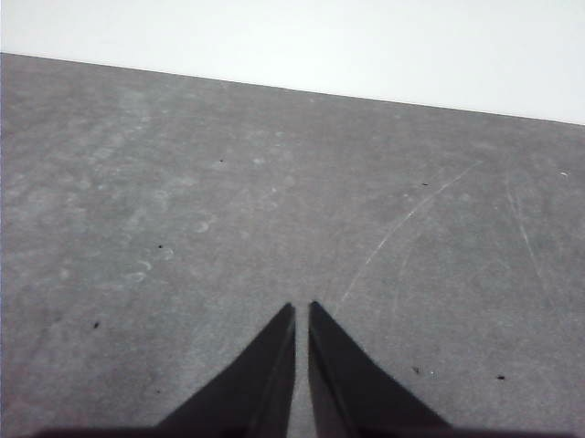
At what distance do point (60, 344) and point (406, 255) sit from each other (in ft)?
0.83

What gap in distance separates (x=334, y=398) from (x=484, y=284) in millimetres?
284

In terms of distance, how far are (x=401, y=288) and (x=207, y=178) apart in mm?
221

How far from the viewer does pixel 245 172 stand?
0.44 meters

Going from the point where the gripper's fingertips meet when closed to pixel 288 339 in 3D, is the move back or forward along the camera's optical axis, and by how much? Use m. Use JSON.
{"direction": "back", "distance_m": 0.024}

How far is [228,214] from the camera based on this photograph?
36.6cm

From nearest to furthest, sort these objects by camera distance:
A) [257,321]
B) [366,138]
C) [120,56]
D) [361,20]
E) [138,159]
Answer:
[257,321], [138,159], [366,138], [361,20], [120,56]

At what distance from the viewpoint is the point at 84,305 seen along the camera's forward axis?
10.38 inches

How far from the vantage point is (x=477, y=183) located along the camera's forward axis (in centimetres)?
47.4

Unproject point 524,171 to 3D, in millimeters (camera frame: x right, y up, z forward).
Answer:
(281, 59, 519)

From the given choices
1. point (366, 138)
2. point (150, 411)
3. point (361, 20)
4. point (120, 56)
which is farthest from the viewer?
point (120, 56)

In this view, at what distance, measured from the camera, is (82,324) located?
0.825 ft

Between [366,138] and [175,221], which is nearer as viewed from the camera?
[175,221]

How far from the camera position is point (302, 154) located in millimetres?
487

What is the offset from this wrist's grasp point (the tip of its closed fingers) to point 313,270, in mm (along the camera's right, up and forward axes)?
(9, -11, 194)

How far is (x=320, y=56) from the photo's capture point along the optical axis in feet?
2.12

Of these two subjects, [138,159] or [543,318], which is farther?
[138,159]

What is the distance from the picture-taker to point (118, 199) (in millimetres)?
367

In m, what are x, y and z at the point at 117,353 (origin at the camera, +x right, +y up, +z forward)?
(-0.104, -0.078, 0.237)

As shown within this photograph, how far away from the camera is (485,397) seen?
0.24m

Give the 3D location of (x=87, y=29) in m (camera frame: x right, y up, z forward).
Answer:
(-0.327, 0.291, 0.638)

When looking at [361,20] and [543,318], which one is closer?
[543,318]

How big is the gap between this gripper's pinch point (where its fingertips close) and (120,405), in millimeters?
146

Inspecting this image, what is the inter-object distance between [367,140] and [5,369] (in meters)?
0.45

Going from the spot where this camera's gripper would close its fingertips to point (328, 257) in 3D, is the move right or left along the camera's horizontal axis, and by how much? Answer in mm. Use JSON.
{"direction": "right", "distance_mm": 22}

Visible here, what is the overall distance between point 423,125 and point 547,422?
465 mm

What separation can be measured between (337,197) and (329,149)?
0.376 feet
